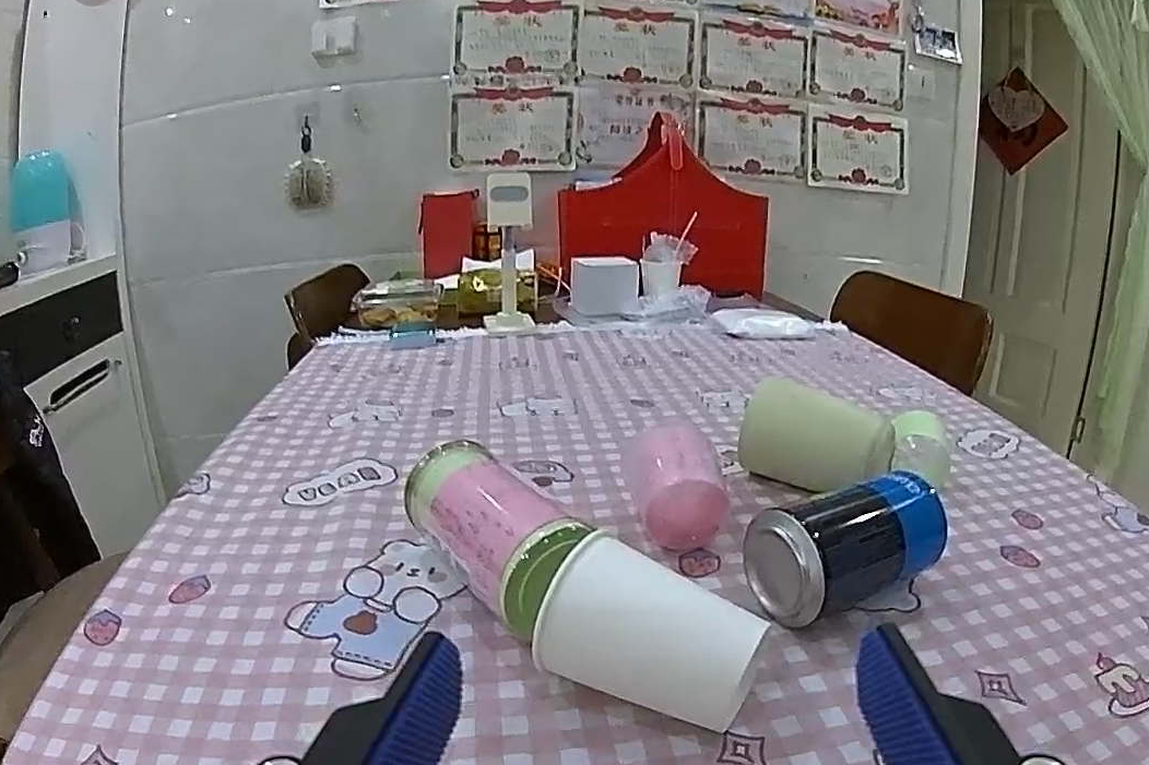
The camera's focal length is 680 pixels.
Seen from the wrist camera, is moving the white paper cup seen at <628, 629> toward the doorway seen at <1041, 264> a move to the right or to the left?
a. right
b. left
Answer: a. right
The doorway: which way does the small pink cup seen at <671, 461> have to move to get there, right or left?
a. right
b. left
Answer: a. right
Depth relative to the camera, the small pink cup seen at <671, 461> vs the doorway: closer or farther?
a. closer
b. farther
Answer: a. closer
